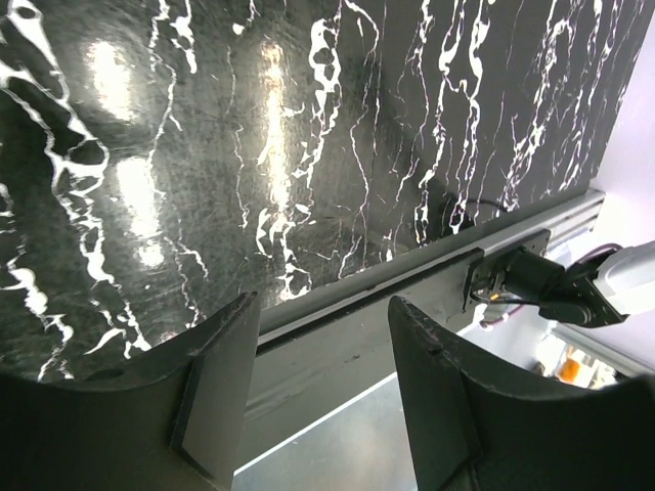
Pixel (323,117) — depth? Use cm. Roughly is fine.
About 28 centimeters
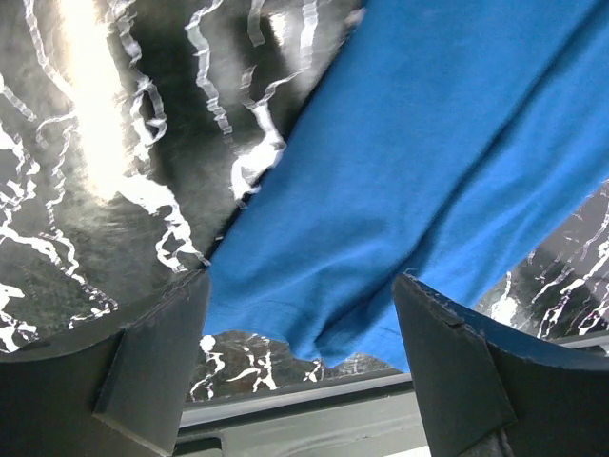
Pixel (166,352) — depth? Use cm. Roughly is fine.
About 10 centimeters
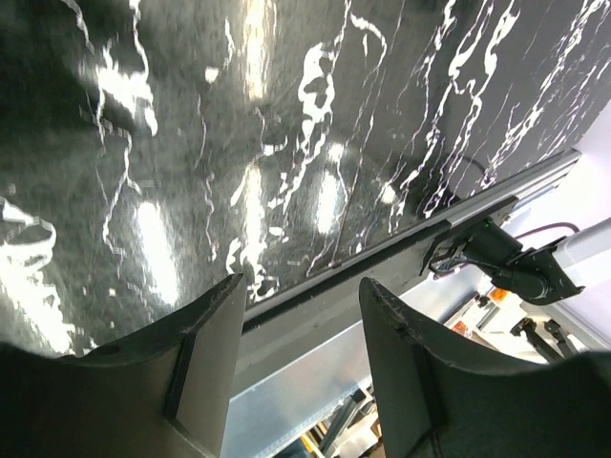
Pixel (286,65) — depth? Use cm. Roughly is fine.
About 18 centimeters
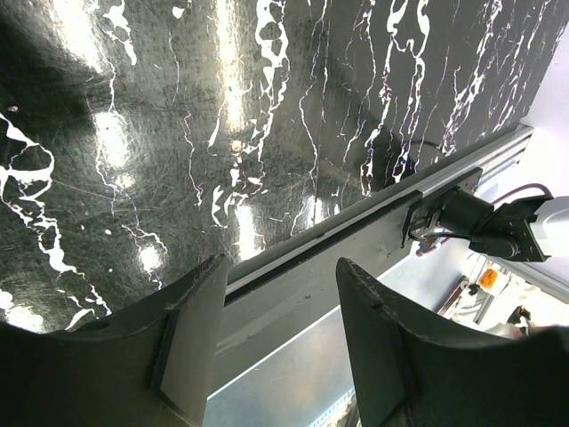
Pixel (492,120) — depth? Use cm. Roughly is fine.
About 52 centimeters
